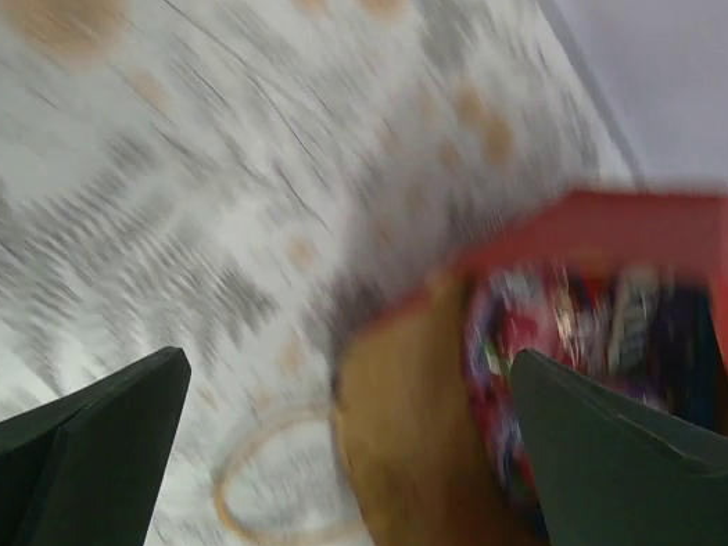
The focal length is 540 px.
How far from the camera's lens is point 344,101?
0.304 m

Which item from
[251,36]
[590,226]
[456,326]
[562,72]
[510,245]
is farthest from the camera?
[562,72]

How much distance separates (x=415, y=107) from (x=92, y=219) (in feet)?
0.670

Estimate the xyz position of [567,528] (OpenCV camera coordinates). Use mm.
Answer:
(43, 54, 111)

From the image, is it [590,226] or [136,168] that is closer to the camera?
[136,168]

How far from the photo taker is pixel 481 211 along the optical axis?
1.312 feet

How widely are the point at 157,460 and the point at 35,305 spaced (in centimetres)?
12.2

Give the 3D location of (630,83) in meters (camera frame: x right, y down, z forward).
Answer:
(0.248, -0.176, 0.507)

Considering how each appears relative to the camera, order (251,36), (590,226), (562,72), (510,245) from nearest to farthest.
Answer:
(251,36), (510,245), (590,226), (562,72)

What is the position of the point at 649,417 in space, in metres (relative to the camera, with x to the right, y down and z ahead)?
(0.051, 0.026, 0.095)

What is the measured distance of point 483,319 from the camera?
0.378m

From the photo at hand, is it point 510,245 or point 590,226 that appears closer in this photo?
point 510,245

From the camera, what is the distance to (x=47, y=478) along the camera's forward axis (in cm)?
8.2

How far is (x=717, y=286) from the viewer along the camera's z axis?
0.832 feet

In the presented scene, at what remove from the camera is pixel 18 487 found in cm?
7.5

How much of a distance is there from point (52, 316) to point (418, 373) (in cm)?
23.1

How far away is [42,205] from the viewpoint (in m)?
0.210

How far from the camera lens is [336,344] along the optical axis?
32.0 cm

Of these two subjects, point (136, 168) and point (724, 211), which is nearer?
point (136, 168)

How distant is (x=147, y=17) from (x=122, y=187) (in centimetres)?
7.3

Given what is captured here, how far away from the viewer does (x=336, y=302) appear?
1.039 ft

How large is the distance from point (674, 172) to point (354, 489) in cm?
50.8
